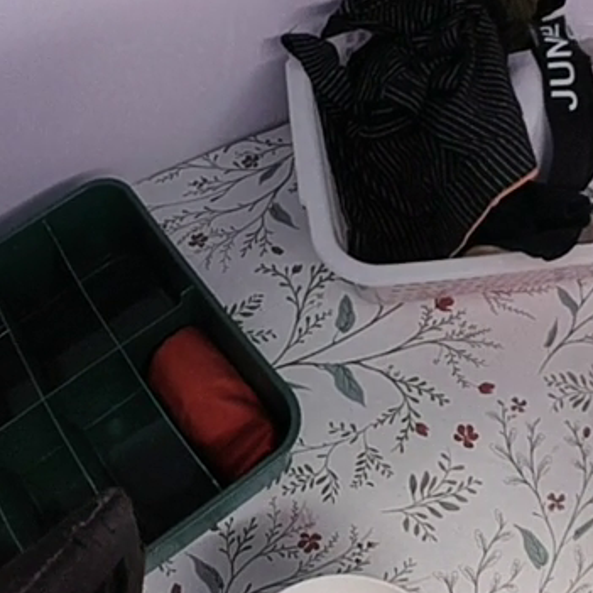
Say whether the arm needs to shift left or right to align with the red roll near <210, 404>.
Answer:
left
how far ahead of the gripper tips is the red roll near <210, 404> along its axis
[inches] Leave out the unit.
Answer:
7.4
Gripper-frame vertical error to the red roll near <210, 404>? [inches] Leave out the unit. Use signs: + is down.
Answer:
5.7
